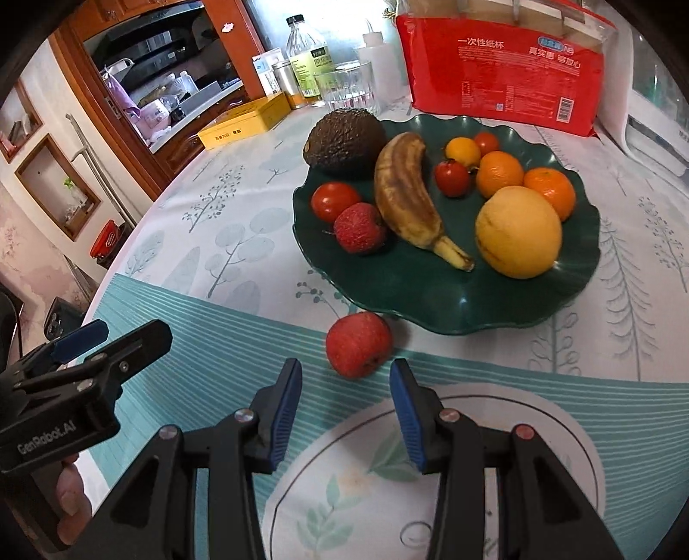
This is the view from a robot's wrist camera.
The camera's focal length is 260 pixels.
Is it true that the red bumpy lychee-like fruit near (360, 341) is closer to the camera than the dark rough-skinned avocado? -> yes
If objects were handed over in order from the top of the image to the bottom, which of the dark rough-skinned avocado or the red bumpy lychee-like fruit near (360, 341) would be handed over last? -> the red bumpy lychee-like fruit
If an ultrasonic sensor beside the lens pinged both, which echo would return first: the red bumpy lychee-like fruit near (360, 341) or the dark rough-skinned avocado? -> the red bumpy lychee-like fruit
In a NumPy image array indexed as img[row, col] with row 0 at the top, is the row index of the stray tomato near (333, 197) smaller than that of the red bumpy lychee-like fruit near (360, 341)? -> yes
